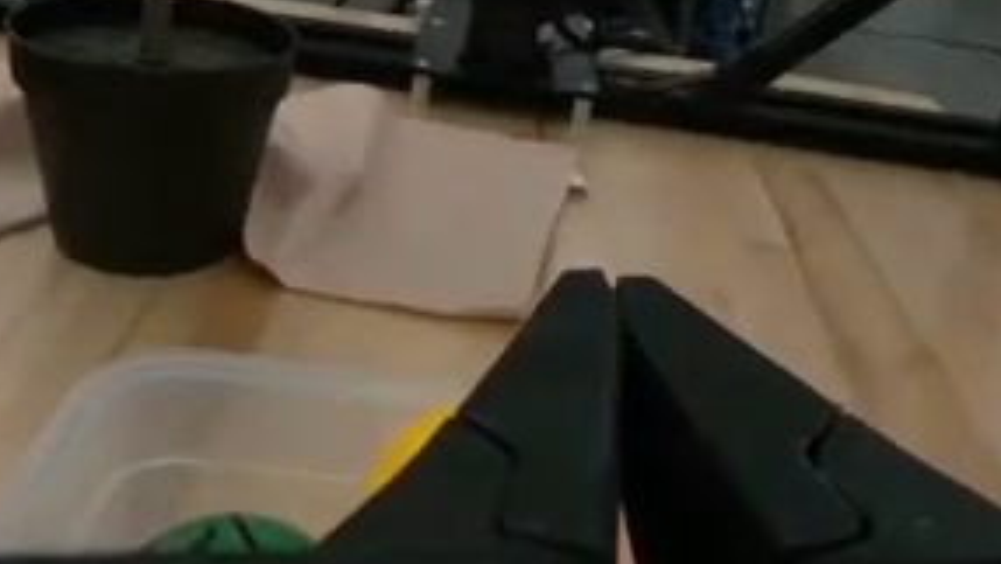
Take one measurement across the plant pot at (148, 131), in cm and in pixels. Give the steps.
True size ≈ 9.2 cm
Edges: (33, 134), (264, 134)
Apparent size = 264 - 33 = 231 px
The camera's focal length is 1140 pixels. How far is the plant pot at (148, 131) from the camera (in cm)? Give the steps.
Depth = focal length * true size / apparent size = 1140 * 9.2 / 231 = 45.4 cm
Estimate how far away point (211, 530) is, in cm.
26.2
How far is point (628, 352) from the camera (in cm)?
8.8
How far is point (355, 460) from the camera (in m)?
0.286
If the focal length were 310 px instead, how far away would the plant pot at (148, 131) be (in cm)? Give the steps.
Depth = focal length * true size / apparent size = 310 * 9.2 / 231 = 12.3 cm
